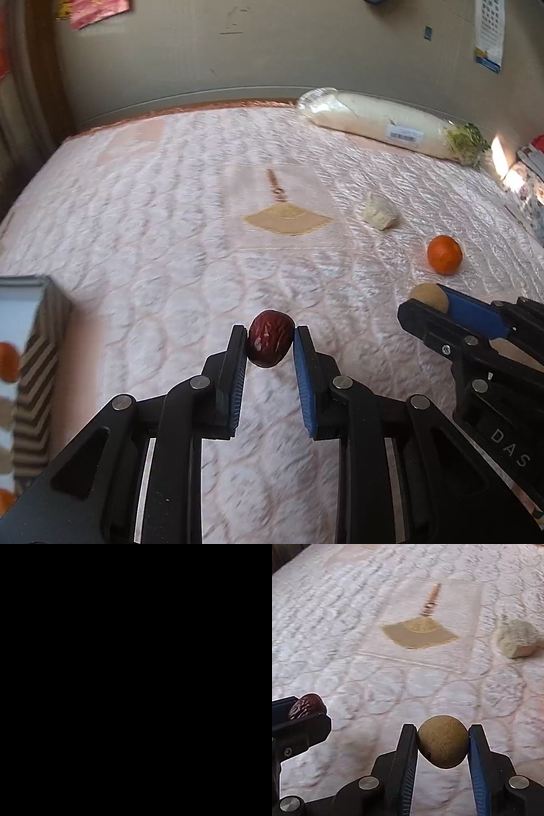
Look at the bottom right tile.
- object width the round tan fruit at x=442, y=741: 24 millimeters.
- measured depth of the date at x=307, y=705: 145 millimeters.
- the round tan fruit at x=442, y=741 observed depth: 107 millimeters.
